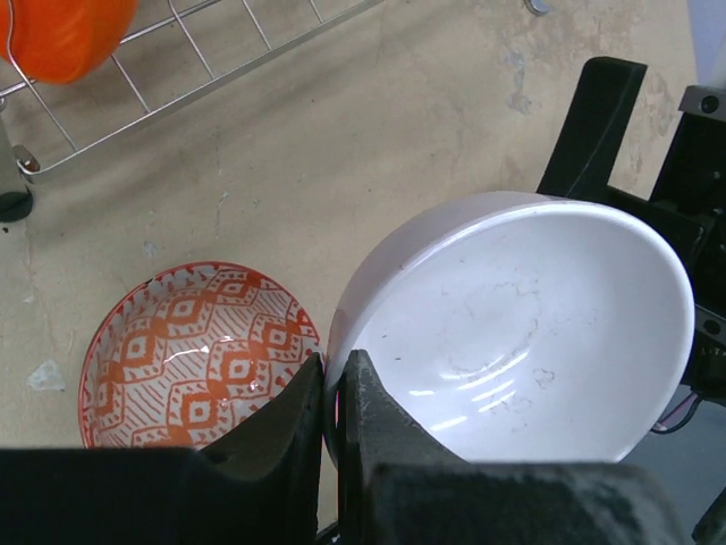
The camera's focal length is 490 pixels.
Q: Give the depth of pixel (619, 467) relative to the camera. Answer in inches.
A: I'd say 1.3 inches.
Q: In this picture, how far from the camera is pixel (573, 325)? Answer in inches.
A: It's roughly 6.4 inches from the lens.
Q: Depth to pixel (635, 139), please. Answer in inches.
A: 21.6 inches.
Q: closest to cam between pixel (687, 328) and pixel (226, 235)?
A: The nearer one is pixel (687, 328).
Q: Give me the range from the camera to pixel (529, 335). Answer in inches.
A: I'd say 6.7 inches.
Q: Given 20 inches, is pixel (194, 133) nearer the camera than that? Write 1 for yes and 0 for no.
A: 1
Q: What is the true 3D distance from pixel (226, 235) to pixel (573, 325)? Answer in inches.
A: My estimate is 8.4 inches.
